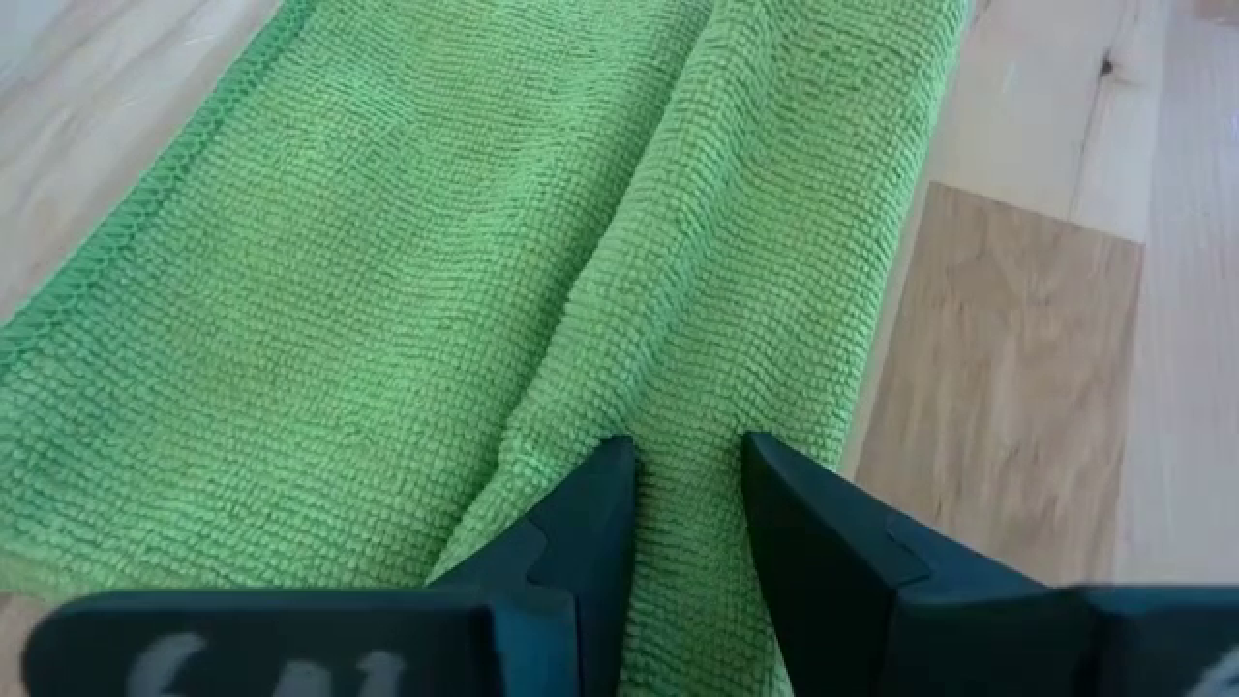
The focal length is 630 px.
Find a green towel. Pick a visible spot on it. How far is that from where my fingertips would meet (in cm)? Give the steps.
Where the fingertips would meet: at (683, 464), depth ≈ 11.0 cm
Green towel: at (500, 235), depth ≈ 12.4 cm
Ahead = object depth - fingertip depth = 12.4 - 11.0 = 1.4 cm
Right of the fingertips ≈ -3.5 cm
Down from the fingertips ≈ -4.3 cm
Total distance = sqrt(ahead^2 + right^2 + down^2) = sqrt(1.4^2 + (-3.5)^2 + (-4.3)^2) = 5.7 cm
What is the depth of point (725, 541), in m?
0.10
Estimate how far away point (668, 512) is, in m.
0.10
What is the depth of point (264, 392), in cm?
11.6
